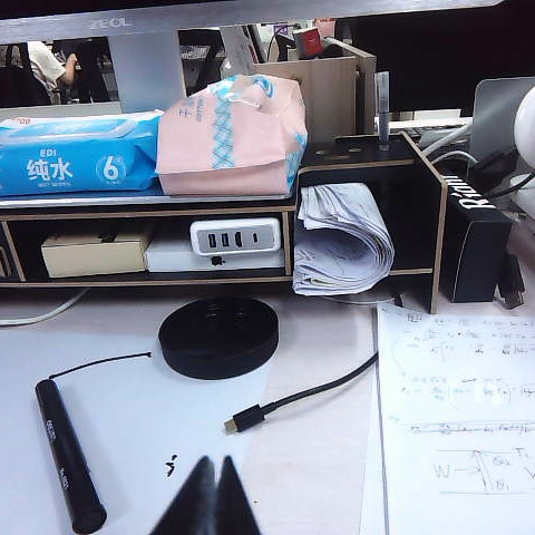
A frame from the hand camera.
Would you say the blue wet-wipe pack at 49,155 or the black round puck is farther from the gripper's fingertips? The blue wet-wipe pack
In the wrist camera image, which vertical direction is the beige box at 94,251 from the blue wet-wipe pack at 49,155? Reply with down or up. Down
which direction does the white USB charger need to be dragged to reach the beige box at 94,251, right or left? Left
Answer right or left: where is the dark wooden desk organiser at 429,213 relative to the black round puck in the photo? Right
